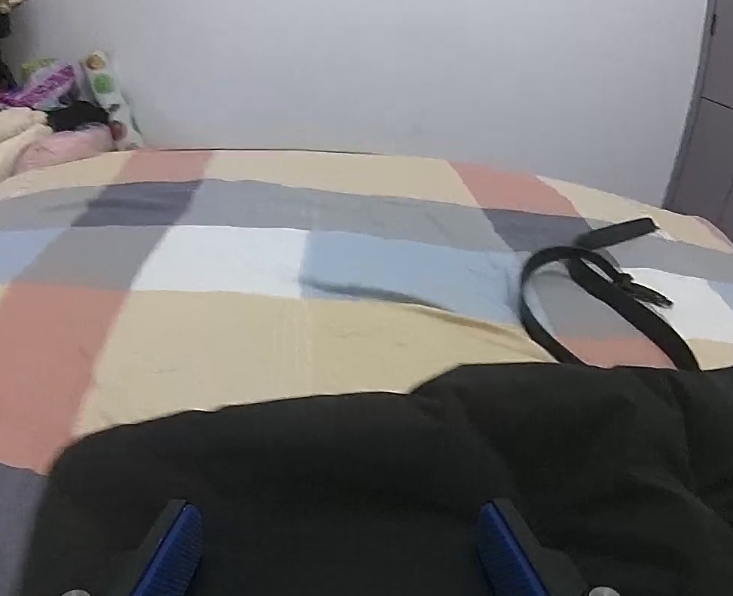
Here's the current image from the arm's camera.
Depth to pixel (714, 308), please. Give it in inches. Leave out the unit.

21.3

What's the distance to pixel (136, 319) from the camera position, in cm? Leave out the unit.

41.2

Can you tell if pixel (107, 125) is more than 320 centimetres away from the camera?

No.

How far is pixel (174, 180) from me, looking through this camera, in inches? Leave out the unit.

28.8

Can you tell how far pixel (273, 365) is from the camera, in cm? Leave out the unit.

37.2

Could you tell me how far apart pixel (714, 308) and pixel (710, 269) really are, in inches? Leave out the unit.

6.7

